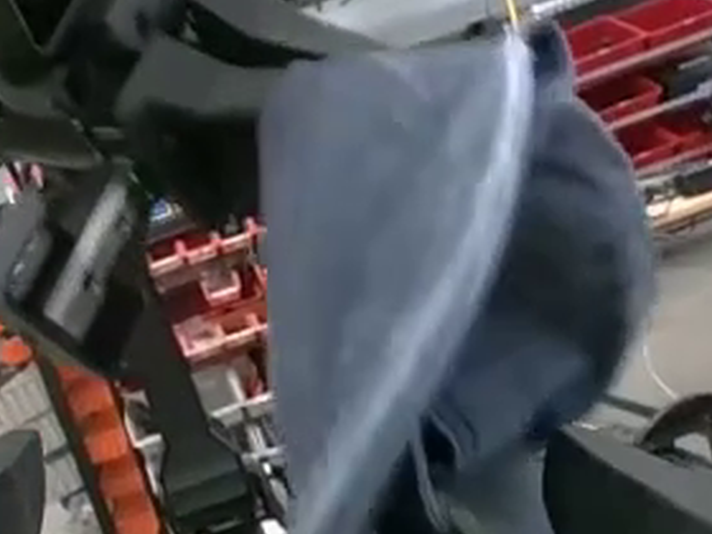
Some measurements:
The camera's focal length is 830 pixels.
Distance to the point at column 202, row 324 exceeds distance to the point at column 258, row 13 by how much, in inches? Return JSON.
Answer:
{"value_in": 82.1}
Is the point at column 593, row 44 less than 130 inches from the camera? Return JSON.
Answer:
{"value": false}
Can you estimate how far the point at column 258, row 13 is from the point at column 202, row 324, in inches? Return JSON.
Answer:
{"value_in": 84.2}
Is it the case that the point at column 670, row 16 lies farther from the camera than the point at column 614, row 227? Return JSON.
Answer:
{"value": true}
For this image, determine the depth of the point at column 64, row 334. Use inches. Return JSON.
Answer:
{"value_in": 8.5}
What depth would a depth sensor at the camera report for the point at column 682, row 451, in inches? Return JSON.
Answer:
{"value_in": 29.0}
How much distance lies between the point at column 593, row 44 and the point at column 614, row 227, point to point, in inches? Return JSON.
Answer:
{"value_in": 210.8}
